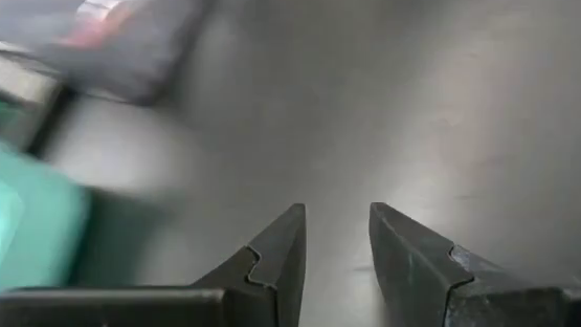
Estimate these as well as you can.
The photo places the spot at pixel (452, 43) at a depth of 16.8 centimeters.
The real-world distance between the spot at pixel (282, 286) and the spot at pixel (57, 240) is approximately 22.7 centimeters.
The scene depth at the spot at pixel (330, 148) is 18.2 centimeters.
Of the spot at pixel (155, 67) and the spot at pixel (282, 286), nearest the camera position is the spot at pixel (282, 286).
